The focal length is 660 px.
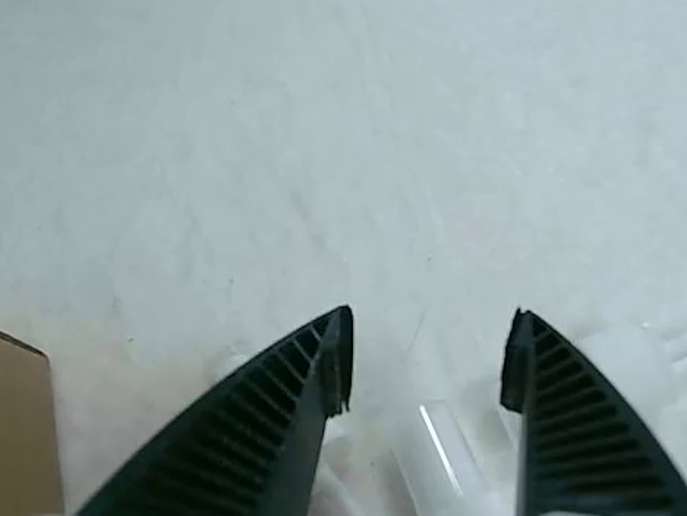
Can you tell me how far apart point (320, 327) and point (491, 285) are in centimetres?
8.2

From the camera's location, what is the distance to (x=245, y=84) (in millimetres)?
260

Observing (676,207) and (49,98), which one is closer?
(676,207)

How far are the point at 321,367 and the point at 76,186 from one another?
16.9 centimetres

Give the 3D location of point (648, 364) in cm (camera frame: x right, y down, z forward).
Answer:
(8.3, 2.9, 17.8)

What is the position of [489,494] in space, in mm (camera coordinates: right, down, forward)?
(37, 60, 169)

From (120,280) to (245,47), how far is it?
0.347 ft

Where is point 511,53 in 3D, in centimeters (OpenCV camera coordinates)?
(6.2, -7.5, 24.1)

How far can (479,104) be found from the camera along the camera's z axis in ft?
0.766

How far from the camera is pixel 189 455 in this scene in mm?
95

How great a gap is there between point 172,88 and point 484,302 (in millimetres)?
153

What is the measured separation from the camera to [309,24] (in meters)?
0.267

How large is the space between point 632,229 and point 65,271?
0.627ft

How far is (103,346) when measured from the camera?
0.222 meters

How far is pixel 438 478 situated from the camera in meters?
0.174

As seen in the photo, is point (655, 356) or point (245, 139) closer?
point (655, 356)

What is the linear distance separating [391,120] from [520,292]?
8.0cm

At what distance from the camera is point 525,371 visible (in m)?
0.128

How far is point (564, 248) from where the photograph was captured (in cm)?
20.4

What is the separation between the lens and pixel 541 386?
11.7 cm
